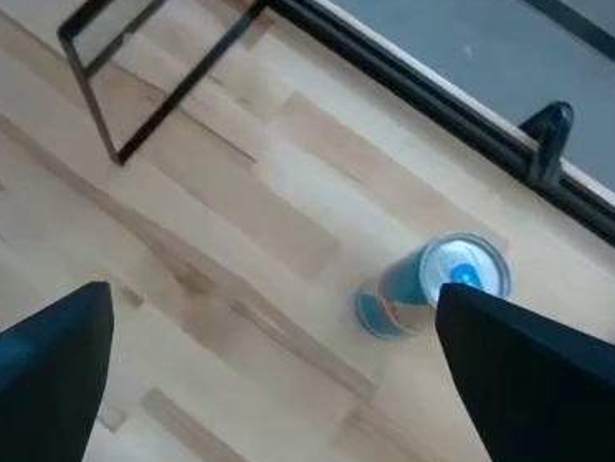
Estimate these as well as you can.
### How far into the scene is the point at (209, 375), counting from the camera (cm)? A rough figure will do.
40 centimetres.

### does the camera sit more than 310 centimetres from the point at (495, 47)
No.

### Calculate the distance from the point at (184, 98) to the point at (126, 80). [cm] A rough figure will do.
5 centimetres.

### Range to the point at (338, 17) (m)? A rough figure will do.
0.49 metres.

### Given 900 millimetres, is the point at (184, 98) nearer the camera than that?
Yes.

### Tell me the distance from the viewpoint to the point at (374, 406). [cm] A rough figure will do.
42 centimetres.

